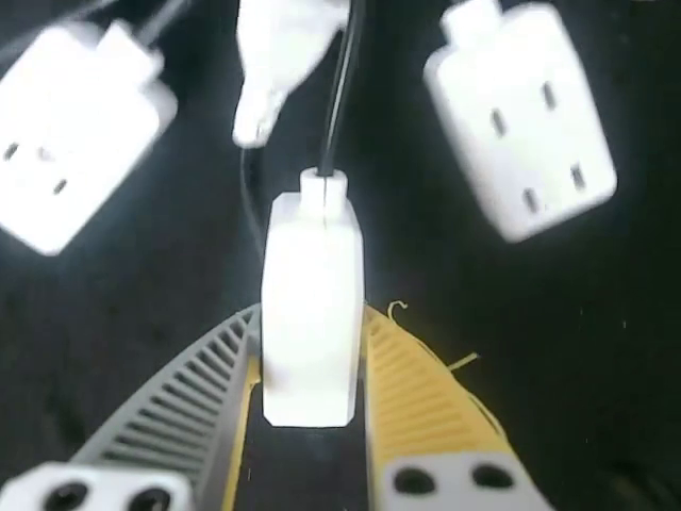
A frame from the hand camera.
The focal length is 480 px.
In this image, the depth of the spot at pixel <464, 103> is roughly 4.3 inches.
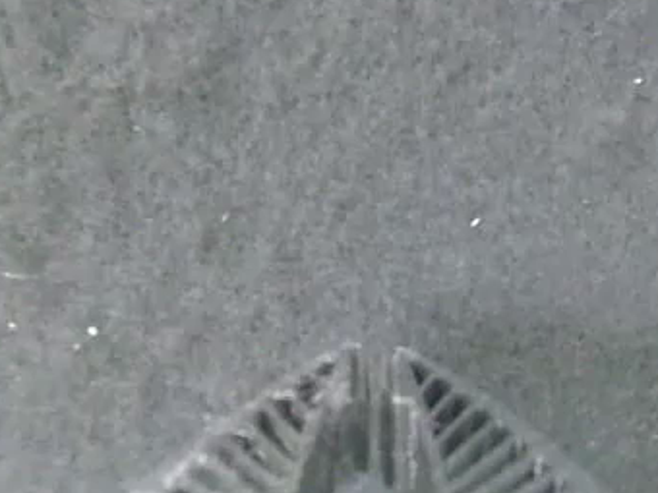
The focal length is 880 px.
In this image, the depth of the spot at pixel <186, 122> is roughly 5.5 inches.
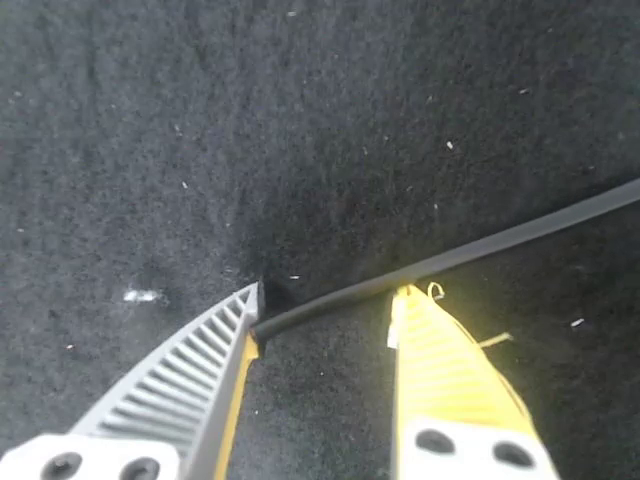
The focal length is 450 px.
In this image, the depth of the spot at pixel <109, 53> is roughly 4.3 inches.
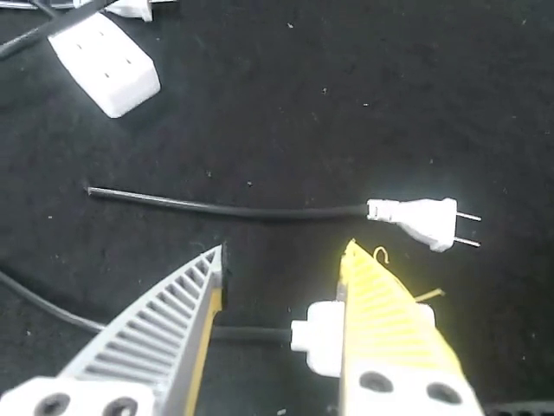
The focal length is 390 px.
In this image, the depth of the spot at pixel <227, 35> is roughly 8.7 inches.
